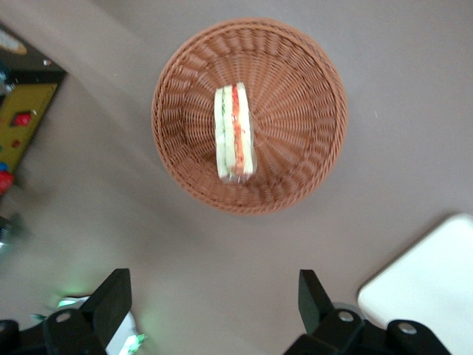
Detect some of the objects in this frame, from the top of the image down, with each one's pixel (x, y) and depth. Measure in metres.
- yellow black control box: [29, 80]; 0.399 m
- brown wicker basket: [297, 97]; 0.455 m
- wrapped sandwich: [236, 155]; 0.388 m

